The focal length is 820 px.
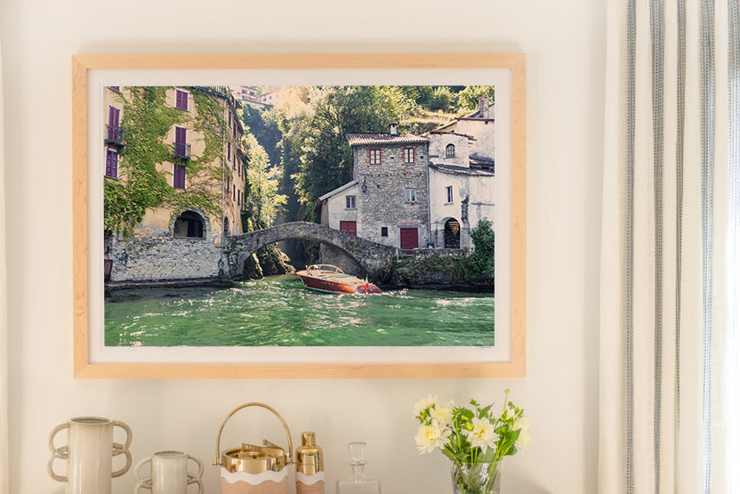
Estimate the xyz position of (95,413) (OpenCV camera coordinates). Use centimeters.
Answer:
(-84, 51, 245)

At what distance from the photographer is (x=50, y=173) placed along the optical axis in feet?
7.94

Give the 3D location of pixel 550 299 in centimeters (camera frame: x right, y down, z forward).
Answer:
(54, 16, 255)

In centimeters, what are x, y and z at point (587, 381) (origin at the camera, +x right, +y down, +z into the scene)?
(66, 41, 256)

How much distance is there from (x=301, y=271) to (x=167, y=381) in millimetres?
533

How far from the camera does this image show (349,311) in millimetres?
2485

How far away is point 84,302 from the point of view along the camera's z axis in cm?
239

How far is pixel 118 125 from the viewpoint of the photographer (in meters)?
2.41

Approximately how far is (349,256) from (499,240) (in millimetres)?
450

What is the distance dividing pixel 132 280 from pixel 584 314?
4.52 ft

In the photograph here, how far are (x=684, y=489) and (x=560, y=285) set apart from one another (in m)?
0.68

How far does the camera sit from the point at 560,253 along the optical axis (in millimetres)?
2551

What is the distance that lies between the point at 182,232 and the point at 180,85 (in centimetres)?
44

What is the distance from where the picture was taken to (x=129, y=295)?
2.42 m

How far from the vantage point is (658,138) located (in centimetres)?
252

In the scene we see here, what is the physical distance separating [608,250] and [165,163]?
1.34 m

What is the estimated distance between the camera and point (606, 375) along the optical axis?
2.50m

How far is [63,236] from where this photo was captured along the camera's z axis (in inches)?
95.6
